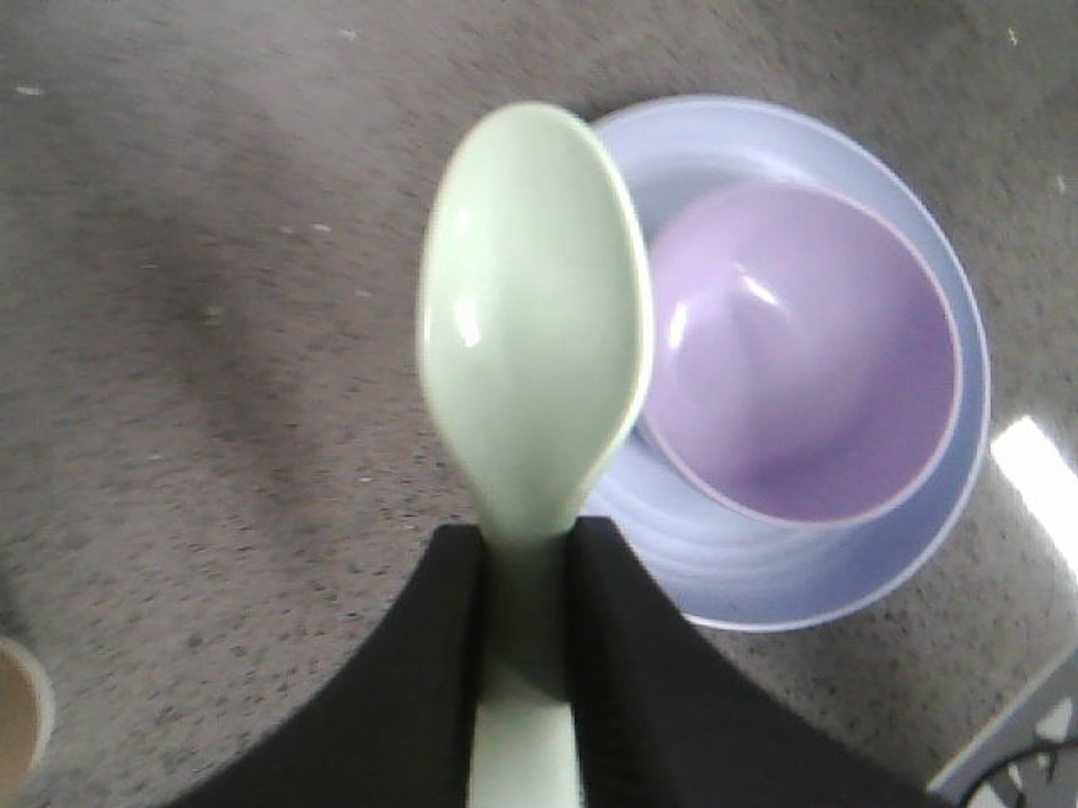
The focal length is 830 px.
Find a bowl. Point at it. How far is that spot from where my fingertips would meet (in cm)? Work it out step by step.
Where the fingertips would meet: at (525, 577), depth ≈ 12.0 cm
Bowl: at (805, 391), depth ≈ 35.5 cm
Ahead = object depth - fingertip depth = 35.5 - 12.0 = 23.5 cm
Right of the fingertips ≈ 11.9 cm
Down from the fingertips ≈ -2.1 cm
Distance = √(ahead² + right² + down²) = √(23.5² + 11.9² + (-2.1)²) = 26.4 cm
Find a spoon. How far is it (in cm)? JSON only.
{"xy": [533, 337], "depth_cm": 12.0}
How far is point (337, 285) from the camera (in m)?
0.339
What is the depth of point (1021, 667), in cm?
36.2
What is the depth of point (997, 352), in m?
0.396
